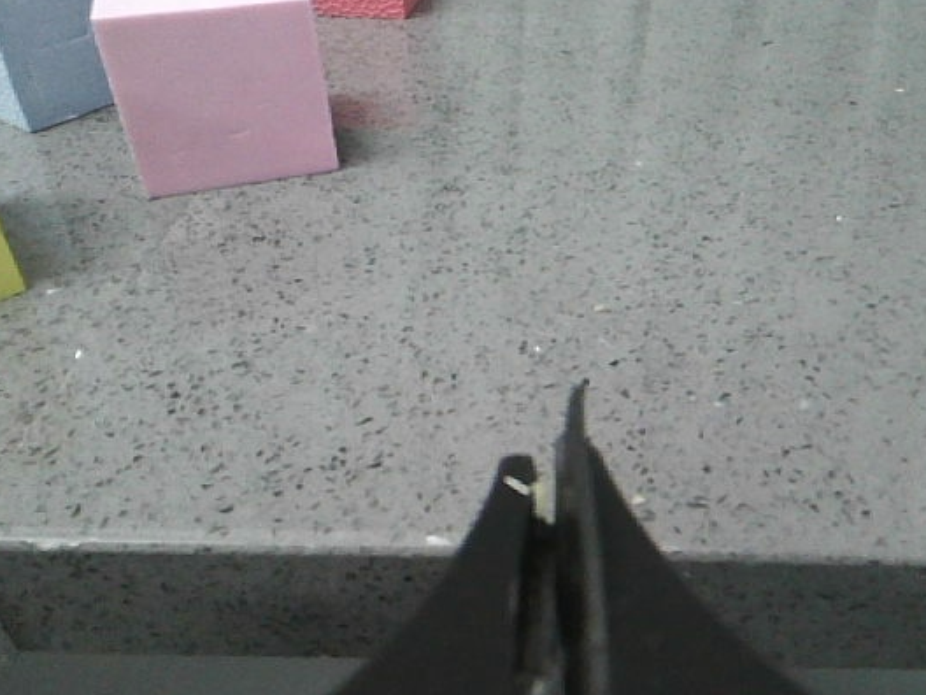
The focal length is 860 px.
To line the hand up with the pink cube at <218, 67>, how far left or right, and how far up or down? (in centimetres) Use signs: + is right and up.
(-10.2, +3.9)
What is the current distance between the fingertips and the blue block at <44, 21>? (in centimetres)
29.9
